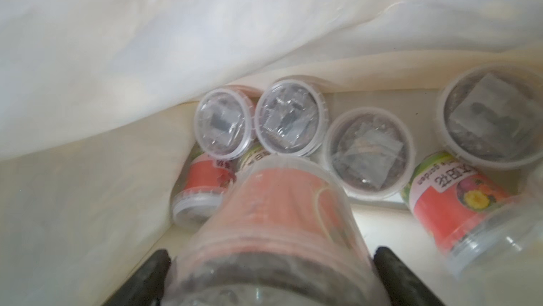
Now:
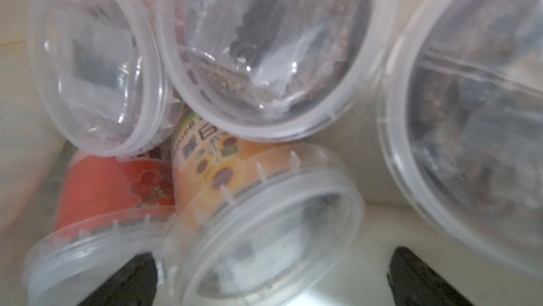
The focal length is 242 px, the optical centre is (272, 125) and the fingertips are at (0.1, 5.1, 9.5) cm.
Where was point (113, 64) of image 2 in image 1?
[228, 123]
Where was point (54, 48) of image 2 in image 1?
[204, 114]
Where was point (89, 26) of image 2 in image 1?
[221, 108]
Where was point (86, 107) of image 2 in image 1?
[211, 137]
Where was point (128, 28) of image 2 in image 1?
[240, 112]
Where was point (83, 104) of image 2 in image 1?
[210, 136]
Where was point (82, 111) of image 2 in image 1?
[209, 139]
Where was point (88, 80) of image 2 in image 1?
[216, 127]
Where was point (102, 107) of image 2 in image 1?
[219, 138]
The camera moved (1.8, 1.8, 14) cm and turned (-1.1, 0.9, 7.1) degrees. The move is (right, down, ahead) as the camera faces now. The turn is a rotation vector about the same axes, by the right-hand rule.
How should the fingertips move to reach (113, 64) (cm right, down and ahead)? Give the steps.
Same point in image 1: (228, 123)
Lens distortion: small
With the camera's turn undone = (228, 123) rotated by (1.1, -0.9, -7.1) degrees = (224, 124)
Parallax in x = 224 − 113 = 111 px
Pixels from centre = 224 − 272 = -48 px
Depth = (focal length × move right − pixels from centre × move ahead) / parallax = (242 × 1.8 − (-48) × 14) / 111 = (435.6 − (-672)) / 111 = 1107.6 / 111 = 10.0 cm
Right of the camera ≈ -6.6 cm
Down from the camera ≈ -2.3 cm
Offset = (right, down, depth) − fingertips = (-6.6, -2.3, 10.0) − (0.1, 5.1, 9.5) = (-6.7, -7.4, 0.5) cm
Between the fingers? no
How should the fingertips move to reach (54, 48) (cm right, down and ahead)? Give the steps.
Same point in image 1: (204, 114)
Lens distortion: small
With the camera's turn undone = (204, 114) rotated by (1.1, -0.9, -7.1) degrees = (199, 118)
Parallax in x = 199 − 54 = 145 px
Pixels from centre = 199 − 272 = -73 px
Depth = (focal length × move right − pixels from centre × move ahead) / parallax = (242 × 1.8 − (-73) × 14) / 145 = (435.6 − (-1022)) / 145 = 1457.6 / 145 = 10.1 cm
Right of the camera ≈ -9.1 cm
Down from the camera ≈ -3.0 cm
Offset = (right, down, depth) − fingertips = (-9.1, -3.0, 10.1) − (0.1, 5.1, 9.5) = (-9.2, -8.1, 0.6) cm
Between the fingers? no
